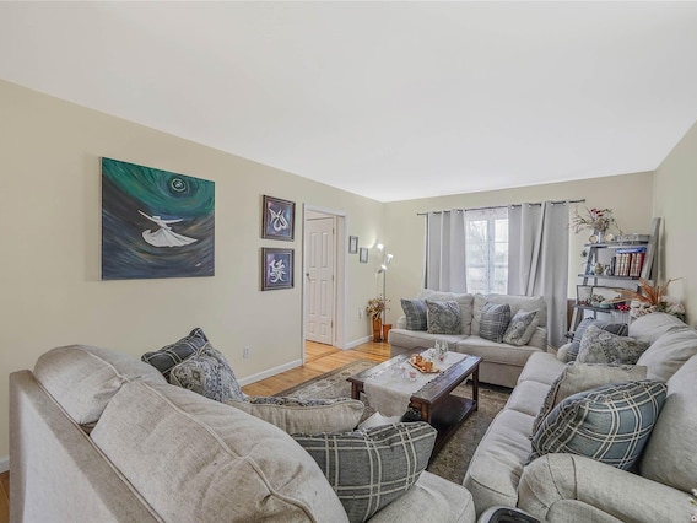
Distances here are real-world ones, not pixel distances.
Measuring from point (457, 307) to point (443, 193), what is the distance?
186 centimetres

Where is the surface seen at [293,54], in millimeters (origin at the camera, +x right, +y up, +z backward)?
(-276, 1043, -1645)

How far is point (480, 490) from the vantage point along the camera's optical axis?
1188mm

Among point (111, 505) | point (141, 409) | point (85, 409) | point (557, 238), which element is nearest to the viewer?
point (111, 505)

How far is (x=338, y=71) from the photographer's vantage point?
1.80m

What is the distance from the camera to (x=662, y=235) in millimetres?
3266

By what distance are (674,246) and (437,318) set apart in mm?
2186

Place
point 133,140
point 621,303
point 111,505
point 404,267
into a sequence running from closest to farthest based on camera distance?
point 111,505, point 133,140, point 621,303, point 404,267

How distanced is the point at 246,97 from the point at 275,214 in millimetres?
1634

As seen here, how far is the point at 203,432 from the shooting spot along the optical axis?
0.64m

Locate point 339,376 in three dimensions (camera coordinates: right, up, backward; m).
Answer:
(-0.10, -1.28, -3.66)

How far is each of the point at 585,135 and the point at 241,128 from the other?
9.08 ft

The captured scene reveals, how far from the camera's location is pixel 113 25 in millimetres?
1447

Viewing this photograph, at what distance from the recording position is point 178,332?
279cm

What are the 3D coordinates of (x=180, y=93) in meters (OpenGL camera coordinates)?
(-1.06, 1.06, -2.04)

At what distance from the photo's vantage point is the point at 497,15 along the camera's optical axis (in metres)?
1.38

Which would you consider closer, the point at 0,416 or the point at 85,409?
the point at 85,409

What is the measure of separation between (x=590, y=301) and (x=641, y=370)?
238cm

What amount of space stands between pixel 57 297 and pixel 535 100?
11.0 feet

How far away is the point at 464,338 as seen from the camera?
3717mm

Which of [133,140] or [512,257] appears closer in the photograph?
[133,140]

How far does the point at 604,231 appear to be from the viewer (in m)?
3.88

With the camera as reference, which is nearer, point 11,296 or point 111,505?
point 111,505
